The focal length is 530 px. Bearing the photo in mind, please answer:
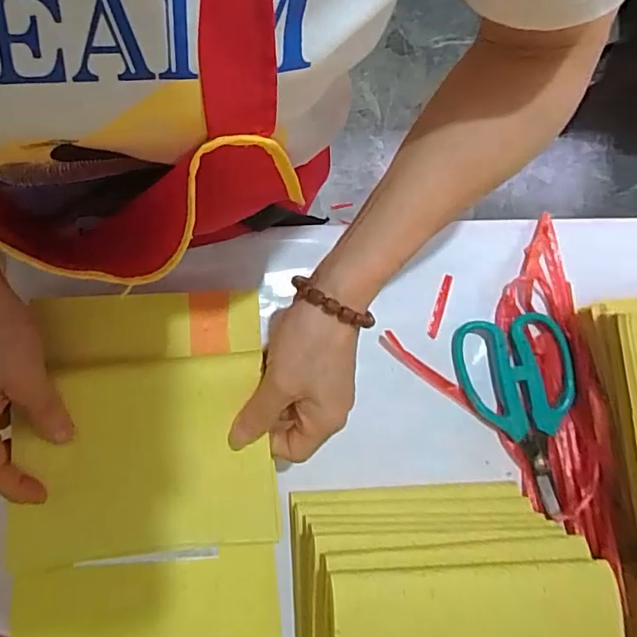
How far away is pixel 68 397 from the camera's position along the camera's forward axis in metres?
0.325

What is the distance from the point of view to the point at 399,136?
500 mm

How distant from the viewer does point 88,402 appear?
33.1 centimetres

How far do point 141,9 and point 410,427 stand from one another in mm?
388

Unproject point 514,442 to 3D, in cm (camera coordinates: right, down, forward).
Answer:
(13.3, 8.2, 43.3)

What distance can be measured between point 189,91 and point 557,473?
389mm

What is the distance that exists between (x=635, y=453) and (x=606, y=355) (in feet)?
0.209

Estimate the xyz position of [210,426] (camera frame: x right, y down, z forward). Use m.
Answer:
(-0.072, 0.066, 0.350)

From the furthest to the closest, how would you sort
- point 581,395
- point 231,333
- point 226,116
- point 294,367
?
1. point 581,395
2. point 231,333
3. point 294,367
4. point 226,116

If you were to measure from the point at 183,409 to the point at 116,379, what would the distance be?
0.048 meters

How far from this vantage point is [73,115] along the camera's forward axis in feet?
0.521

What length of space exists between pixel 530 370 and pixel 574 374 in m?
0.031

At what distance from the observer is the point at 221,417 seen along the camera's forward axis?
35.2 cm

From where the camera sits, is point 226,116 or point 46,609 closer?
point 226,116

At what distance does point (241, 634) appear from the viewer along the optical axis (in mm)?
346

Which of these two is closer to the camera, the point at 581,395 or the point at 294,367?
the point at 294,367

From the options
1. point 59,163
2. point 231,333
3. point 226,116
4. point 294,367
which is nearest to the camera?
point 226,116

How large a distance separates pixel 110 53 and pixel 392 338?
0.309 metres

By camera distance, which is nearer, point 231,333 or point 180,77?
point 180,77

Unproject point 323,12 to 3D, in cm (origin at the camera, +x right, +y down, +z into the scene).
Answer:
(0.1, -10.0, 16.0)

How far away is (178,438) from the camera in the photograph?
0.347 m

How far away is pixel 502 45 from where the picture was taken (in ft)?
1.009

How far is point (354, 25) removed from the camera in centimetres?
17.1
